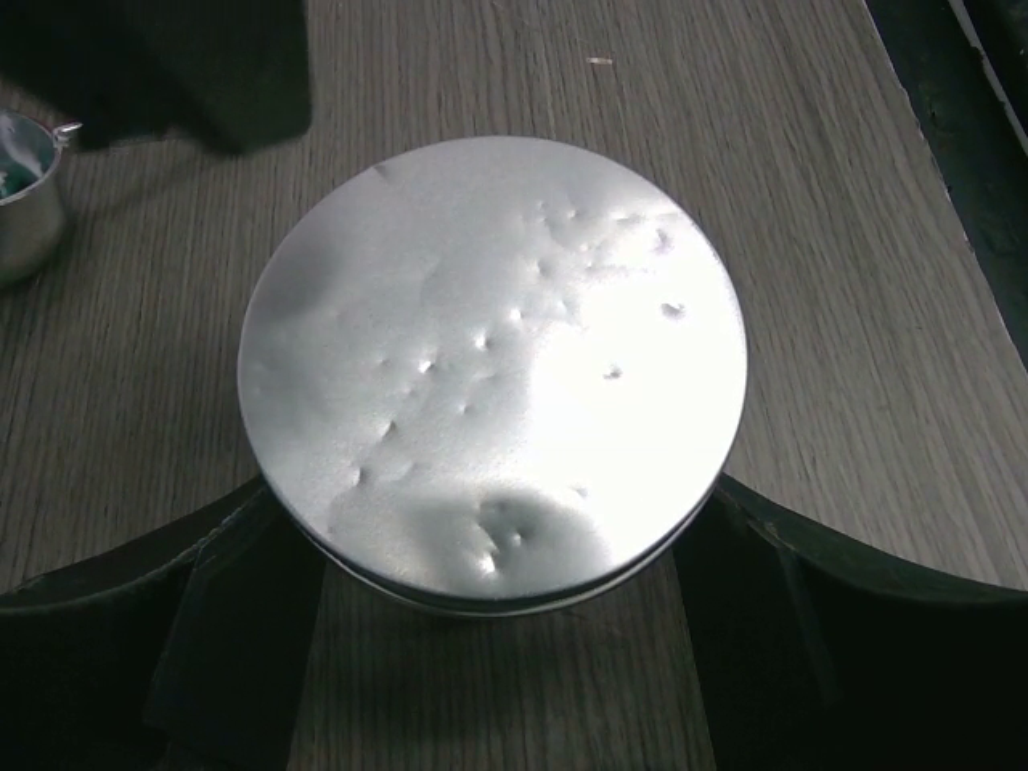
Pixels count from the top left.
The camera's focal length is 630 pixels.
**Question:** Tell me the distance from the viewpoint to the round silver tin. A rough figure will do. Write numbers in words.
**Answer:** ten centimetres

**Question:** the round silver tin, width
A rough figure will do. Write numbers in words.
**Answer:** eight centimetres

